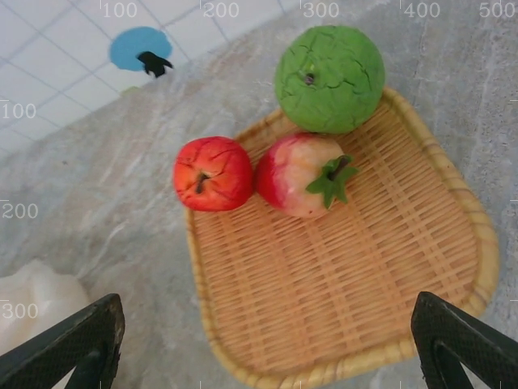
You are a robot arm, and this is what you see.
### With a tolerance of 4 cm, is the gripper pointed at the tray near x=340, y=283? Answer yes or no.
No

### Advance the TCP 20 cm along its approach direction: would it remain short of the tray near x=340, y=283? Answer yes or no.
No

